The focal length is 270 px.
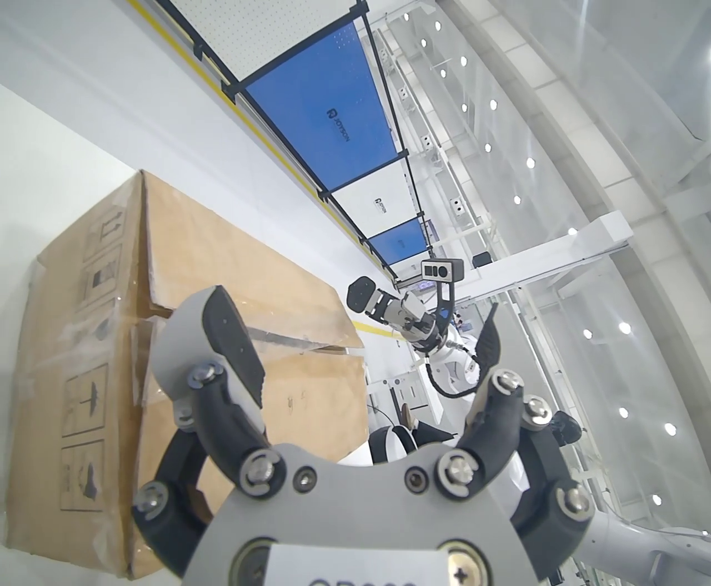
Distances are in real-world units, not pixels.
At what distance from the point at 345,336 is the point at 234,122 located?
2.252 meters

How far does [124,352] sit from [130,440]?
45mm

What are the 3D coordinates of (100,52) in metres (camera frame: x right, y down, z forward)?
(-1.156, -1.064, 1.021)

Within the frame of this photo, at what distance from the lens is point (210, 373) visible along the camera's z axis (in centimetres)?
7.5

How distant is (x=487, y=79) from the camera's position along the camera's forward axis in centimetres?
733.0

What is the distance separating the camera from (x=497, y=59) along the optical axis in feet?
22.545

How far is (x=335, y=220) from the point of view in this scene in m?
3.684

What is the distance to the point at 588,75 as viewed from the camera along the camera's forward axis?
5590mm

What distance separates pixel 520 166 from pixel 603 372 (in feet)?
19.389

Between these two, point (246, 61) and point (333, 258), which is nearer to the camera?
point (246, 61)

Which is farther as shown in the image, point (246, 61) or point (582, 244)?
point (582, 244)

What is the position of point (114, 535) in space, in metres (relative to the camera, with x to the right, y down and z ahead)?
(-0.112, 0.109, 0.106)

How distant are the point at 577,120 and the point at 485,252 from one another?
12.838 ft

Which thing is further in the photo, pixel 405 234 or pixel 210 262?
pixel 405 234

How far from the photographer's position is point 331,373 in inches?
12.88

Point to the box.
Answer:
(78, 332)

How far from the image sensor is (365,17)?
1727mm

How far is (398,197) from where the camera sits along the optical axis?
3745mm
